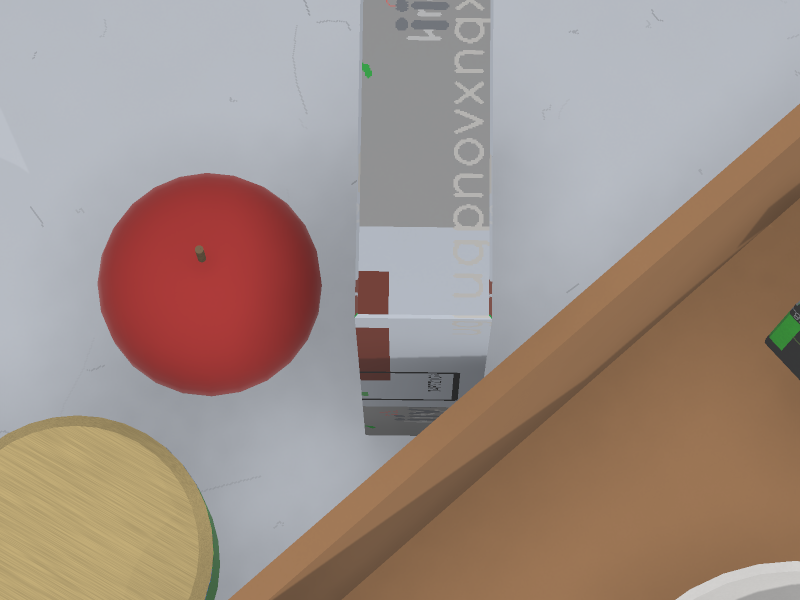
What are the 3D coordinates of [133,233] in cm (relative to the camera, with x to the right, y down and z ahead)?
(-8.0, -2.0, 74.3)

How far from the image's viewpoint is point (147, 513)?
0.744 meters

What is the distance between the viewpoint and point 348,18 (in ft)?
2.686

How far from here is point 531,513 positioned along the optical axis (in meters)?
0.776

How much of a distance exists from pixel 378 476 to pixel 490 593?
0.123m

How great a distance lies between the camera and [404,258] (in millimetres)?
631

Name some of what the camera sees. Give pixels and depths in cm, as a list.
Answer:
- box [423, 208]: 63.4 cm

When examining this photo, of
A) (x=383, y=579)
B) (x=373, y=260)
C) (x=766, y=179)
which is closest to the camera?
(x=373, y=260)

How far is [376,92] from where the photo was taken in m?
0.642

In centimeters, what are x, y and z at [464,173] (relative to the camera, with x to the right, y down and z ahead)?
(1.7, -3.3, 63.7)

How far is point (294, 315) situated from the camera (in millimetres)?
745

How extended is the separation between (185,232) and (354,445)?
0.314ft

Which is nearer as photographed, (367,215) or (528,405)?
(367,215)

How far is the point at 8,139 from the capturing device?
0.809 m

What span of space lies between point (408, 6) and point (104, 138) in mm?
191

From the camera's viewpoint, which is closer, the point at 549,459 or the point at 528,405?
the point at 528,405

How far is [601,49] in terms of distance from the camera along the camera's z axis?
816 mm

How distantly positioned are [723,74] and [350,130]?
0.125 metres
